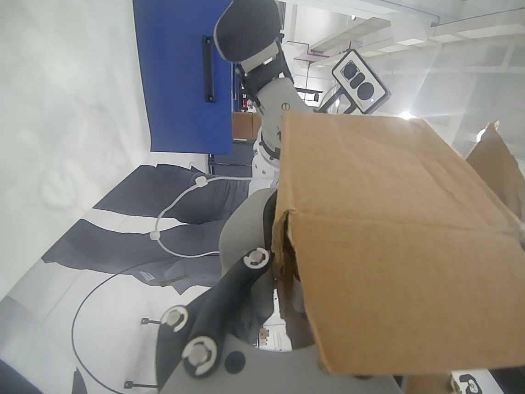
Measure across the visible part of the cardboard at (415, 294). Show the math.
Actual size: about 12.8 cm
Edges: (360, 116), (445, 392)
Size in the image = sqrt((445 - 360)^2 + (392 - 116)^2) = 289 px
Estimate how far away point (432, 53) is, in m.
5.10
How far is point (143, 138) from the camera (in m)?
0.46
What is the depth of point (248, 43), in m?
0.18
